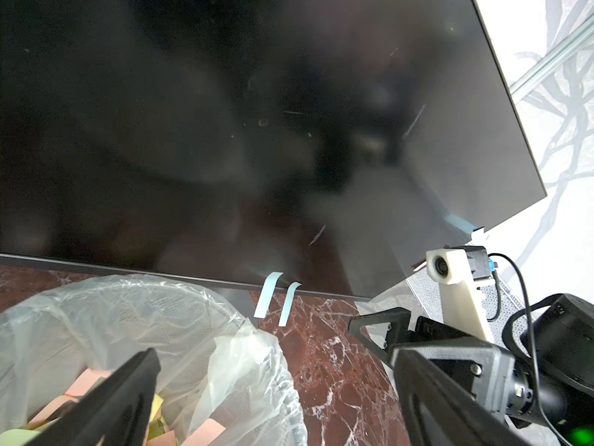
| the point at (366, 248) observed depth | 39.5 centimetres |
| the point at (233, 199) observed depth | 23.4 centimetres |
| the point at (227, 333) observed depth | 21.3 centimetres |
| the point at (176, 123) observed depth | 16.4 centimetres |
| the point at (125, 174) observed depth | 18.1 centimetres |
